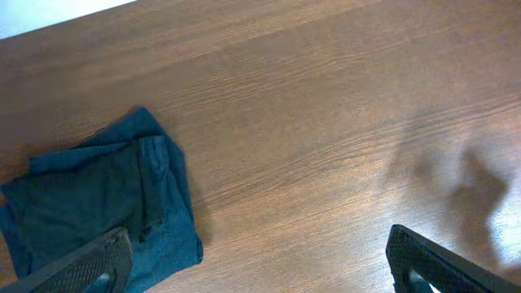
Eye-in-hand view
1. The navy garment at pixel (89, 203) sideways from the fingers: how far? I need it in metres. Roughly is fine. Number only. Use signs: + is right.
-0.25
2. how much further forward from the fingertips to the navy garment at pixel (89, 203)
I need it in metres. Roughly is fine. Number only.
0.24
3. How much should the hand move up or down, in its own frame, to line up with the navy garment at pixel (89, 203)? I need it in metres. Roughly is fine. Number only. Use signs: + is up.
-0.17
